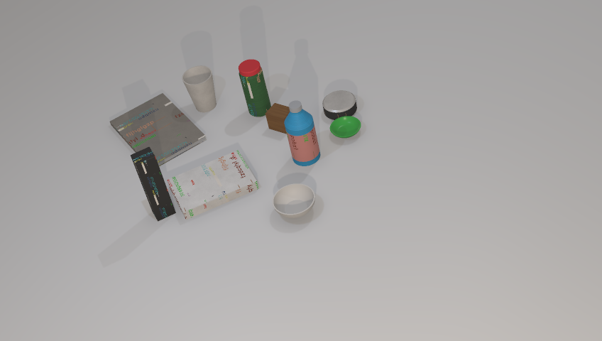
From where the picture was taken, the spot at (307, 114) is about 236 centimeters away.
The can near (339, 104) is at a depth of 252 centimeters.
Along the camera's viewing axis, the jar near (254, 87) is 252 centimeters out.
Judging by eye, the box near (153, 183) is 231 centimeters from the camera.
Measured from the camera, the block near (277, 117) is 250 centimeters away.
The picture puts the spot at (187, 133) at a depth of 257 centimeters.
